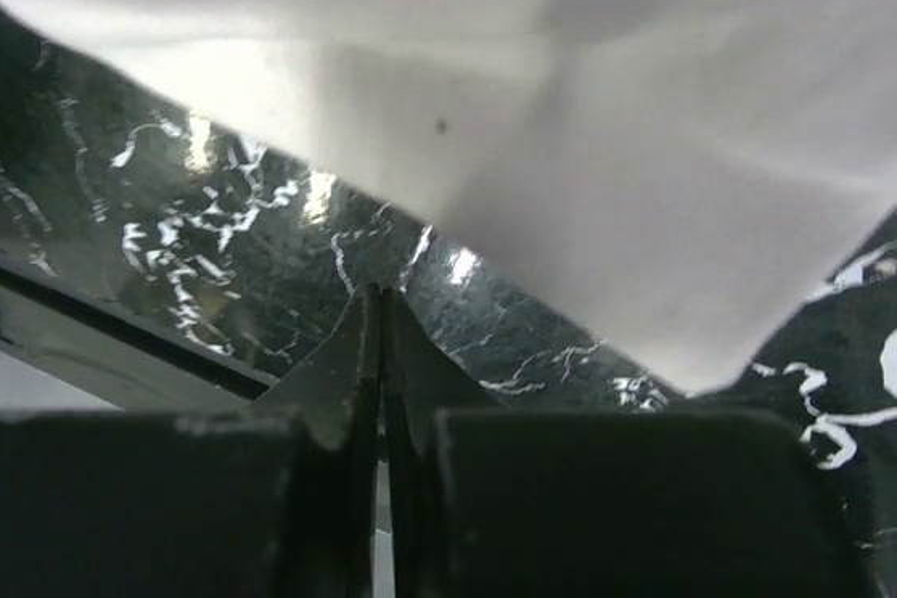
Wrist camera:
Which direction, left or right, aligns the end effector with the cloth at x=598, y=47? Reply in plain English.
Compared with the jaws, the cloth is off to the right.
